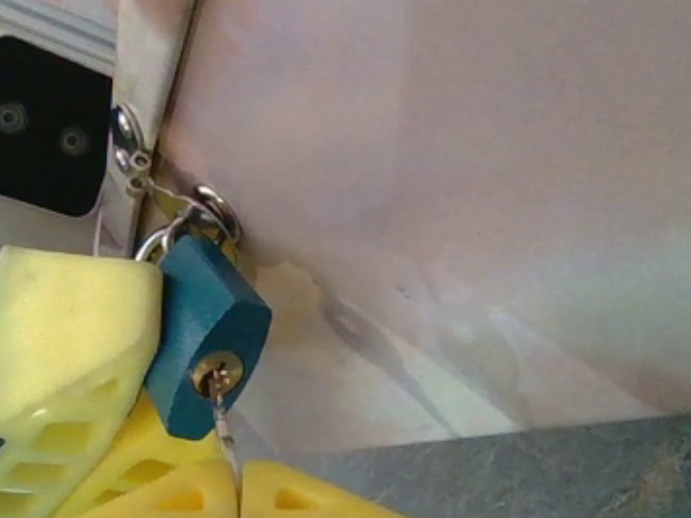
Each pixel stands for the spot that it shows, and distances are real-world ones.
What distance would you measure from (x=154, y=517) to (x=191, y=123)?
0.214 feet

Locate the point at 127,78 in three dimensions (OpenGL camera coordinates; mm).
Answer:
(-38, 31, -126)

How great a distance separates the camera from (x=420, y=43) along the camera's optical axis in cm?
7.7

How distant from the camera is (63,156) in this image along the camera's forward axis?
0.192 m

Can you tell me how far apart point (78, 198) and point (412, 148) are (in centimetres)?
13.5

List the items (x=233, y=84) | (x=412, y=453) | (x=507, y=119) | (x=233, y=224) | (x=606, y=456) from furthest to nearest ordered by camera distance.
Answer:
(x=412, y=453) > (x=606, y=456) > (x=233, y=224) > (x=233, y=84) > (x=507, y=119)

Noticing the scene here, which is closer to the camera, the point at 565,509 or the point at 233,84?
the point at 233,84

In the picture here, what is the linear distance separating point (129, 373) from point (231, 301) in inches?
0.94

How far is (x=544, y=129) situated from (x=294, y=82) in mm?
35

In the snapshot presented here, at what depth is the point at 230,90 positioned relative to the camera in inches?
4.17

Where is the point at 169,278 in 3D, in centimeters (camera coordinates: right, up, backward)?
(-2.9, -0.3, -12.1)

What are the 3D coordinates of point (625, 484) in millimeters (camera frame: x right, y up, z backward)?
(82, -66, -240)

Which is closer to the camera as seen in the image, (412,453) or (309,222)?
(309,222)

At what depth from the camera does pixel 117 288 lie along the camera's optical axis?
4.66 inches

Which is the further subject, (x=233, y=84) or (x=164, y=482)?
(x=233, y=84)

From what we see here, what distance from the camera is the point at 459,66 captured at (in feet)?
0.245

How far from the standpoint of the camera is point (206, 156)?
0.399 ft

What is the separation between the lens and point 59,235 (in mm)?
195

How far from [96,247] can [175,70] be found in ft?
0.320

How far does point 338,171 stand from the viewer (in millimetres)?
98

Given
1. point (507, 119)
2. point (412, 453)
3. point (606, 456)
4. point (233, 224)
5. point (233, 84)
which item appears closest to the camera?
point (507, 119)

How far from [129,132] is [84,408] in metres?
0.050

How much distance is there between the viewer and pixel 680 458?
0.226 m
